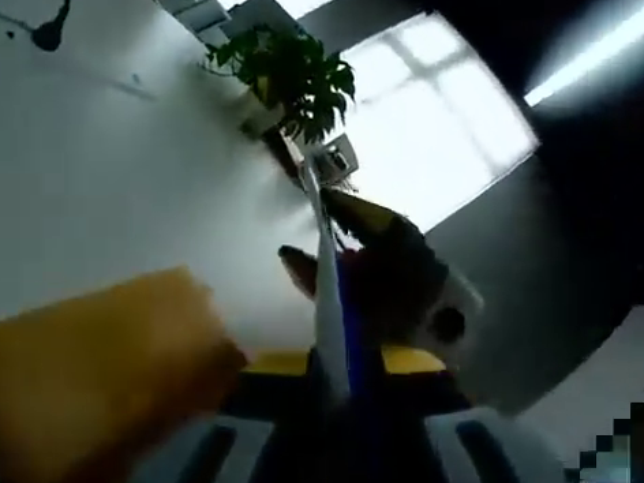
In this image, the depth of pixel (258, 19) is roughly 2.024 m.
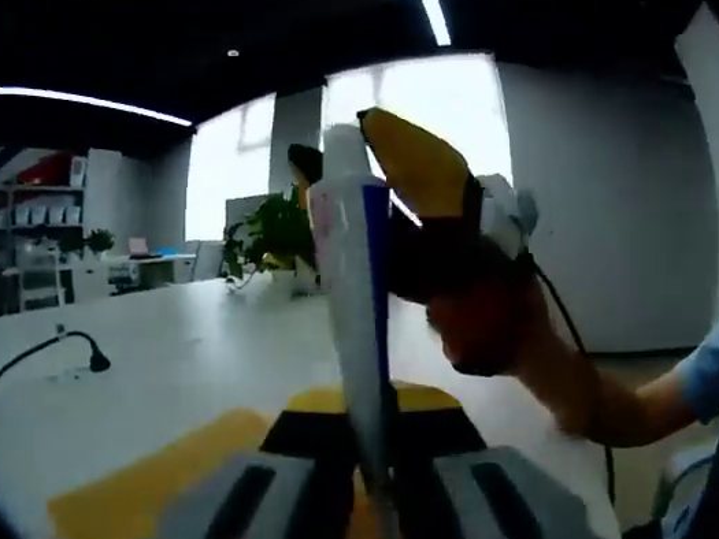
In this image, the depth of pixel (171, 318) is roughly 0.575 m.
